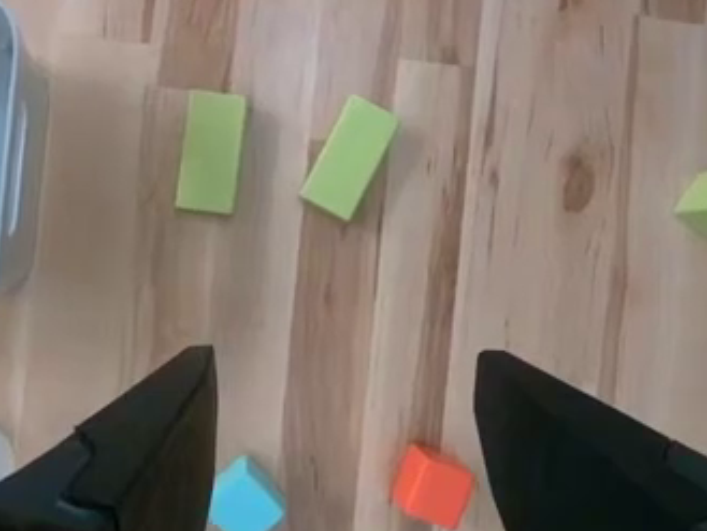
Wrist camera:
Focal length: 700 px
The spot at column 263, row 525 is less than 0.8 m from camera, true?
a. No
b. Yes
b.
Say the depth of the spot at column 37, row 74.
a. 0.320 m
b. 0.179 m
a.
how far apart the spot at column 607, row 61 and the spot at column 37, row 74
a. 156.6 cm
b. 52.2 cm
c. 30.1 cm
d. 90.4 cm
c.
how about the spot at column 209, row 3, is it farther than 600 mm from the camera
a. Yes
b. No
b.
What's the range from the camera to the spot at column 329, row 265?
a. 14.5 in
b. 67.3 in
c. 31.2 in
a.
